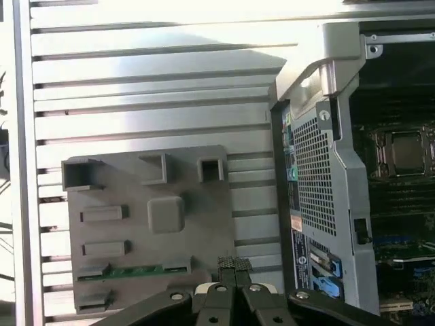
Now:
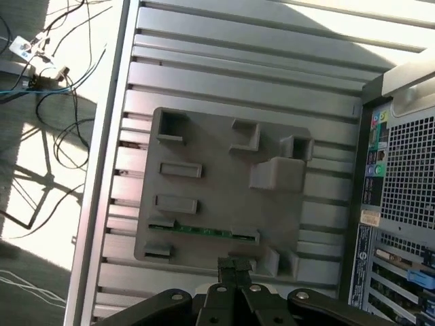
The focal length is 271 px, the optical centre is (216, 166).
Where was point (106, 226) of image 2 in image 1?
[43, 285]
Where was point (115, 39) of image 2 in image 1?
[14, 99]
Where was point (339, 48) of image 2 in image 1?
[238, 58]
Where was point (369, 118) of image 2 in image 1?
[280, 121]
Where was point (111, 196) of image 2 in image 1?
[42, 255]
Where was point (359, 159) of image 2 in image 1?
[277, 165]
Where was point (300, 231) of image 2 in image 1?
[236, 249]
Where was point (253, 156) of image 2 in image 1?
[173, 185]
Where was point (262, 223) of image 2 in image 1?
[196, 249]
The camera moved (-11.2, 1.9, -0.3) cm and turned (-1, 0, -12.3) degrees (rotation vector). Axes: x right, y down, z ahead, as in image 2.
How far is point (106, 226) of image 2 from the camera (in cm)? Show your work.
Same point in image 1: (43, 285)
Lens distortion: small
Corrected for the turn = (43, 285) rotated by (1, 0, 12.3) degrees = (23, 240)
Shift in x = 23 - 106 = -83 px
Pixels from centre = 23 - 216 = -193 px
Depth = (focal length * move right - pixels from centre * move ahead) / shift = (271 * (-11.2) - (-193) * (-0.3)) / (-83) = (-3035.2 - 57.9) / (-83) = -3093.1 / (-83) = 37.3 cm
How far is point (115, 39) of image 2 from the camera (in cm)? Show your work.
Same point in image 1: (14, 99)
Lens distortion: small
Corrected for the turn = (14, 99) rotated by (1, 0, 12.3) degrees = (32, 52)
Shift in x = 32 - 115 = -83 px
Pixels from centre = 32 - 216 = -184 px
Depth = (focal length * move right - pixels from centre * move ahead) / shift = (271 * (-11.2) - (-184) * (-0.3)) / (-83) = (-3035.2 - 55.2) / (-83) = -3090.4 / (-83) = 37.2 cm
